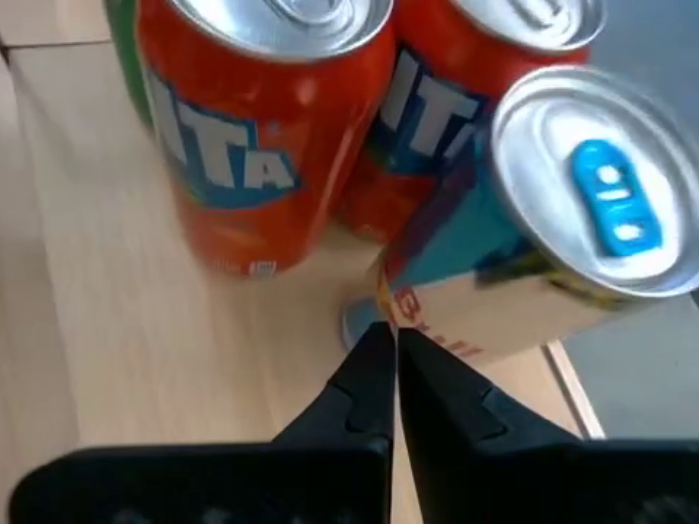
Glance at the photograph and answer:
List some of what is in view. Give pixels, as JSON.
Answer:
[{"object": "blue-tabbed can", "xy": [571, 232]}]

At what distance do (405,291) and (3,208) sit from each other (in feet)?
0.689

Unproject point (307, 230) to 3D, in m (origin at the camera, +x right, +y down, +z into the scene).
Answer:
(-0.015, -0.012, 0.177)

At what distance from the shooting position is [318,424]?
0.062 metres

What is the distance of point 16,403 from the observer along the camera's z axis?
0.677 feet

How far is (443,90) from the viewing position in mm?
132

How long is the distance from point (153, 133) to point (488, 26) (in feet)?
0.522

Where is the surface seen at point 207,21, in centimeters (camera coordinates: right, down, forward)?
(-2.9, -5.0, 9.8)

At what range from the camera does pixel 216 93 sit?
10.6 centimetres

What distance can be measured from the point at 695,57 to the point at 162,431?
241.2 centimetres

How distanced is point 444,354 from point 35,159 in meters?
0.199

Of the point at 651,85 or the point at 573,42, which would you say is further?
the point at 651,85

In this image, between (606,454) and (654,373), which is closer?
(606,454)

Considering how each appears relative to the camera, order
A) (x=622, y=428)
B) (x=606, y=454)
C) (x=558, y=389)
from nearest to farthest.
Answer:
(x=606, y=454) → (x=558, y=389) → (x=622, y=428)

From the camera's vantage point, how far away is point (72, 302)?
185 millimetres

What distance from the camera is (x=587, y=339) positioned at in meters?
1.273

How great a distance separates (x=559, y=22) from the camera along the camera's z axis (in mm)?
123

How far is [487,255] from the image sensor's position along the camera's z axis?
4.36 inches
